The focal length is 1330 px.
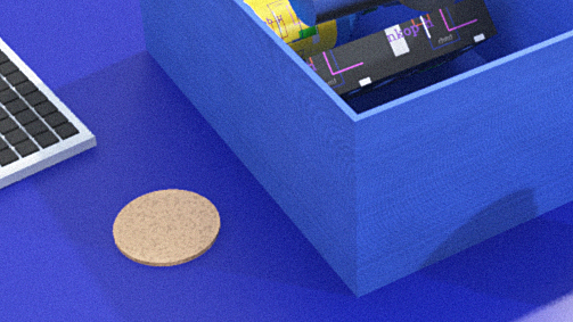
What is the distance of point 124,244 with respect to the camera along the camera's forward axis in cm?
104.9

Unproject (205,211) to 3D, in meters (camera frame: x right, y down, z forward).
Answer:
(-0.065, 0.040, 1.074)

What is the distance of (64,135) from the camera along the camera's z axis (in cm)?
113.6

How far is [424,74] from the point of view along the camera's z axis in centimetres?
120.2

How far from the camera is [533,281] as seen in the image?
100.3 cm

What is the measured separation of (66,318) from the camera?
99.7 centimetres

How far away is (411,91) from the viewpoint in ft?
3.88

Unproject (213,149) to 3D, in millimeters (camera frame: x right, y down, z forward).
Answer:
(-62, -10, 1139)

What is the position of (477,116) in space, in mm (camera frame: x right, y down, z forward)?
(137, -32, 950)

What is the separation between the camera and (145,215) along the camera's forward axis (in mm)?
1073

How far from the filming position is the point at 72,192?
1105mm

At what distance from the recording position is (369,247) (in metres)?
0.97
